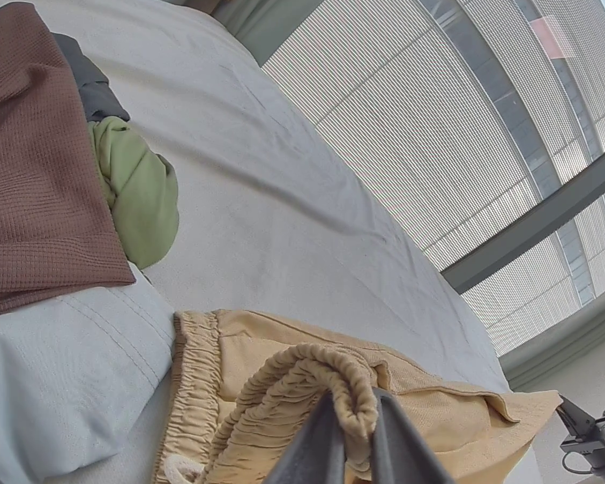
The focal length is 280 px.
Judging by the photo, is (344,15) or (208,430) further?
(344,15)

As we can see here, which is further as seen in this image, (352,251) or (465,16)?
(465,16)

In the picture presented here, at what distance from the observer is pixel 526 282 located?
119.5 cm

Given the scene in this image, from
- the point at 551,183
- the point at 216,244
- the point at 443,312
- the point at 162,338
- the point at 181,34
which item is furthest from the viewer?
the point at 551,183

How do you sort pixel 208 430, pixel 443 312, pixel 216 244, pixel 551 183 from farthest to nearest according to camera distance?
pixel 551 183
pixel 443 312
pixel 216 244
pixel 208 430

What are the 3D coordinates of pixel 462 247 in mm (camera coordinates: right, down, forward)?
(791, 25, 1241)

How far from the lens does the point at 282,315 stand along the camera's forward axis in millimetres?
288

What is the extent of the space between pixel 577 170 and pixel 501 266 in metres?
0.660

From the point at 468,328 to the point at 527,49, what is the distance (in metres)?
1.213

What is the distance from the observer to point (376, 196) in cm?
115.4

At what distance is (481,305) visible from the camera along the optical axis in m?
1.300

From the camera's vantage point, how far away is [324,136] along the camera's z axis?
43.26 inches

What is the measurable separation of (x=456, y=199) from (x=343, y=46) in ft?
2.668

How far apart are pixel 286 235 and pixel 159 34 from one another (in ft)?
1.561

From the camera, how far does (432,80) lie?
0.932m

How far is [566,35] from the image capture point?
2.212 feet

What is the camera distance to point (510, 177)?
104.8 centimetres

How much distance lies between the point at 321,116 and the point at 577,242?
1.471 meters

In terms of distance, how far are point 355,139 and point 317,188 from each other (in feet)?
2.006

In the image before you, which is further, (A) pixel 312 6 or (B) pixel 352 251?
(A) pixel 312 6

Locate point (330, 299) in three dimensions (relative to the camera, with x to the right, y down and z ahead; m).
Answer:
(0.036, 0.078, 0.368)

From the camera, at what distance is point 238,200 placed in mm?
352

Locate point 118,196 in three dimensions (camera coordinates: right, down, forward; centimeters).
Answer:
(-12.9, -3.1, 17.9)
